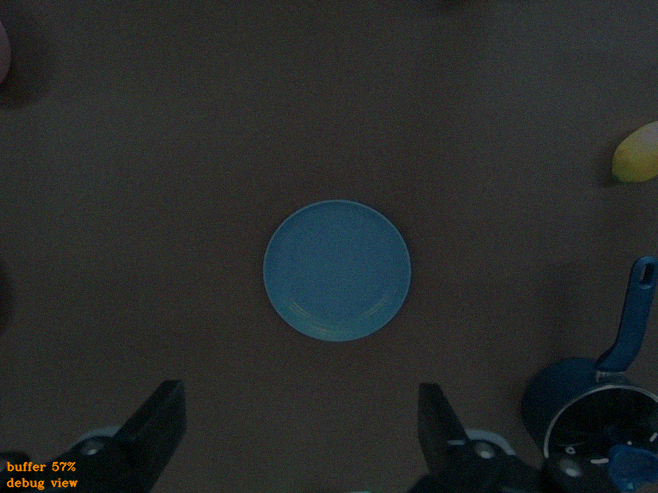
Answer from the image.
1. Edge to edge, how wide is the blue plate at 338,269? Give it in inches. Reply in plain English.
About 7.9 in.
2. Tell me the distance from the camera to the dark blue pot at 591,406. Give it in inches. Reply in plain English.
Around 20.2 in.
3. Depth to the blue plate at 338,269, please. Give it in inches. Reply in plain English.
About 21.8 in from the camera.
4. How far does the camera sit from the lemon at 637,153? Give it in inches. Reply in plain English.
The lemon at 637,153 sits about 19.0 in away.
